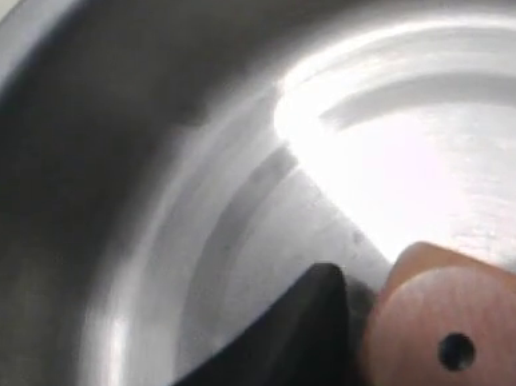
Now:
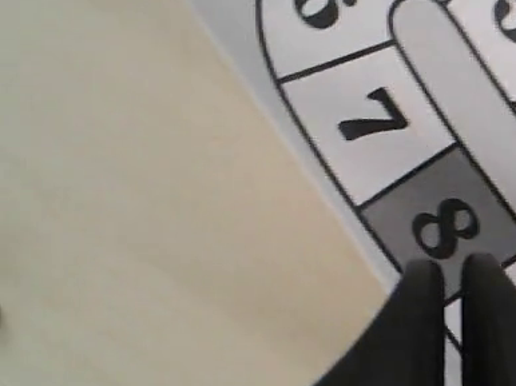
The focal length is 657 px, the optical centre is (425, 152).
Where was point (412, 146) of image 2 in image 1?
out of view
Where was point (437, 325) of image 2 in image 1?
on the gripper
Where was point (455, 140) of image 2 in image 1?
out of view
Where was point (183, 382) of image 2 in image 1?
out of view
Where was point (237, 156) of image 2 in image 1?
out of view
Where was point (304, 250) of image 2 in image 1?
out of view
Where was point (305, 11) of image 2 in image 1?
out of view
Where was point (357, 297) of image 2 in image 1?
out of view
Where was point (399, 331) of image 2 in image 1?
on the gripper
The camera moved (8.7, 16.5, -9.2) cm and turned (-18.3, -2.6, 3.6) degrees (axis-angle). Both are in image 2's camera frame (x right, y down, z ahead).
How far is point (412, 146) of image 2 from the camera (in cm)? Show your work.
Same point in image 1: out of view, so can't triangulate
Depth: about 23.7 cm
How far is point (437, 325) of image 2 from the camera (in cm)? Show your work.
Same point in image 1: it moves with the camera, so can't triangulate
Depth: about 9.4 cm
